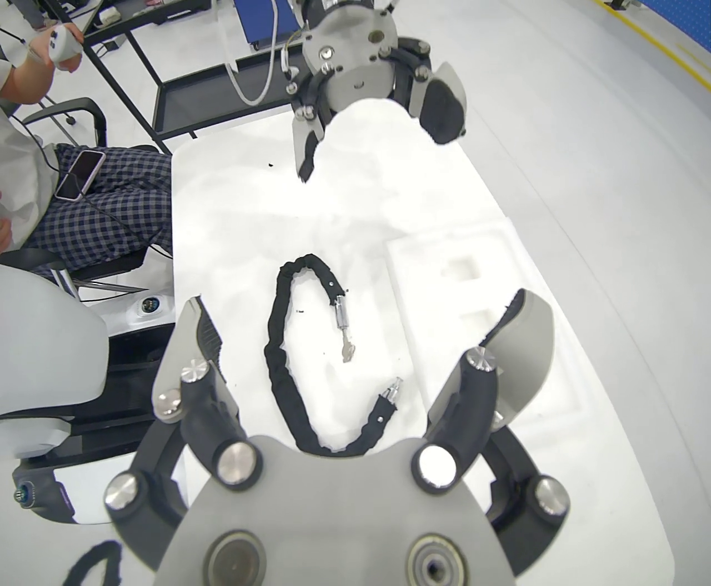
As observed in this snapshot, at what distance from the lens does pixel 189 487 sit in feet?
1.148

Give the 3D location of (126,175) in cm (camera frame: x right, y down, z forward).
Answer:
(-58.1, -28.6, 67.4)

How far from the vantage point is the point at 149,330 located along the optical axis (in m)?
0.713

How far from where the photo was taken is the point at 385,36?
193mm

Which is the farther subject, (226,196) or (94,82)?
(94,82)

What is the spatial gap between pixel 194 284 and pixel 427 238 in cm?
40.8

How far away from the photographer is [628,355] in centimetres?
88.1

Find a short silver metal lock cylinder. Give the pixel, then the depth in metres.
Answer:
[339, 312], 0.415 metres

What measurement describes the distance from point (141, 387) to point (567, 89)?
241.1 centimetres

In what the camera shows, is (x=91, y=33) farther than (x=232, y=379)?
Yes

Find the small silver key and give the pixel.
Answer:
(348, 349)

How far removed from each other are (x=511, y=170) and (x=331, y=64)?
1341mm

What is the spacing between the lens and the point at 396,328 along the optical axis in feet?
1.350

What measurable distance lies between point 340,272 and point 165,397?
0.381 metres

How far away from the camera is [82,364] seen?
36.5 cm

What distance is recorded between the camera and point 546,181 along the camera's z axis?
1.175 metres

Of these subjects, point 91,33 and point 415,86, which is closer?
point 415,86

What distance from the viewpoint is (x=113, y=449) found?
2.041 feet

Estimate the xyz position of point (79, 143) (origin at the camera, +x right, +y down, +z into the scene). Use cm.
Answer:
(-160.4, -84.3, 147.4)
